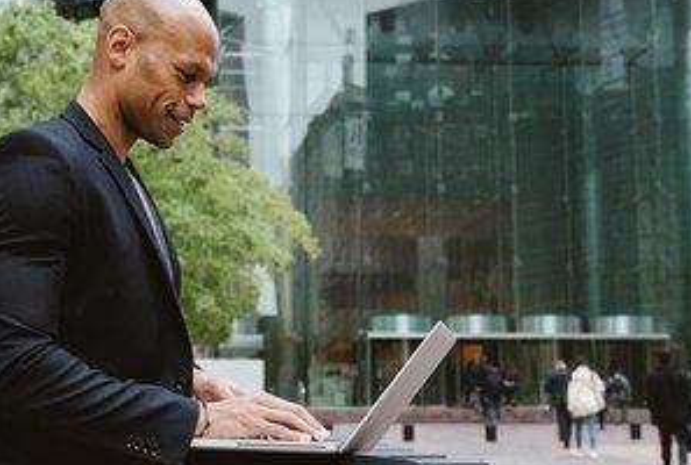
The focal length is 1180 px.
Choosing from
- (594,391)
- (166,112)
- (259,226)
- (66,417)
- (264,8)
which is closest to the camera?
(66,417)

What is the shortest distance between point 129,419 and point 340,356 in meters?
35.8

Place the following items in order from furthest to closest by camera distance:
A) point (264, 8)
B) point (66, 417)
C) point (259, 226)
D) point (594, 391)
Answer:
point (264, 8) → point (259, 226) → point (594, 391) → point (66, 417)

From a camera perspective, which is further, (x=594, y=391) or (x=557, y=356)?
(x=557, y=356)

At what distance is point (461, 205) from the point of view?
4011 cm

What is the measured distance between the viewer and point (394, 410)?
243 cm

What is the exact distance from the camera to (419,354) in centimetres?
239

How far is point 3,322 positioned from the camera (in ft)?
7.73

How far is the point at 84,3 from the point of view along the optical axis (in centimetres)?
4087

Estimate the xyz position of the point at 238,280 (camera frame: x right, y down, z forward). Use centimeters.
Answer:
(-253, 113, 2787)

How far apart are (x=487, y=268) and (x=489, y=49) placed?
7.47m

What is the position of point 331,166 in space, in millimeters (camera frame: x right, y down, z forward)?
(-475, -2170, 38867)

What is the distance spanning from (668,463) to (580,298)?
22.5m

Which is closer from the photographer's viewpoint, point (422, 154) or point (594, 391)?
point (594, 391)

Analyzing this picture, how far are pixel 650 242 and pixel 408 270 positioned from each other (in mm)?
8017

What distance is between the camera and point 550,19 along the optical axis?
41.5 m

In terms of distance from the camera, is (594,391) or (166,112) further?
(594,391)

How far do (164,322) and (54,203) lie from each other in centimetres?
41

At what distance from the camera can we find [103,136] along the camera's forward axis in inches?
109

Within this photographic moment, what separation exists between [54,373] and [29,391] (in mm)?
64

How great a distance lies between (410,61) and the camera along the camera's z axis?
40.2 m

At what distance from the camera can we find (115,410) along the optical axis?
7.69 feet

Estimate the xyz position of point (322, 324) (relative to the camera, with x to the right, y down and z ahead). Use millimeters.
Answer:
(-765, 2941, 38047)
